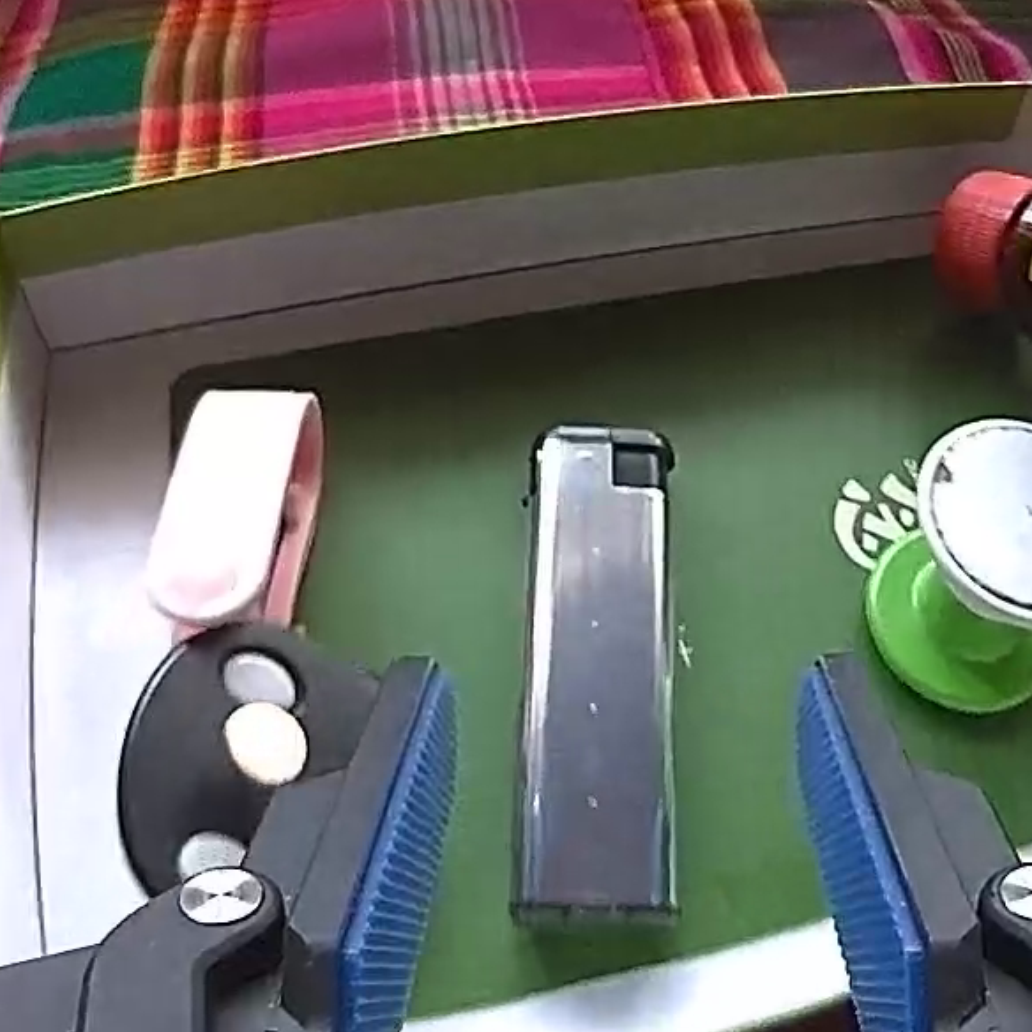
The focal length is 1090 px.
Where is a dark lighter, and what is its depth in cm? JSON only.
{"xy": [599, 682], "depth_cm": 14.6}
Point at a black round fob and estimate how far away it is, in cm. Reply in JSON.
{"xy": [234, 736], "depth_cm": 12.1}
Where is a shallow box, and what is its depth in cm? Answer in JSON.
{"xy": [446, 170], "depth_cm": 18.5}
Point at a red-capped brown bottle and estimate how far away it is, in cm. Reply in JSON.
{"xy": [1002, 241], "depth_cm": 18.3}
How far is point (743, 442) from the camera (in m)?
0.19
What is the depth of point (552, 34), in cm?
26.5
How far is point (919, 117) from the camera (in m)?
0.20
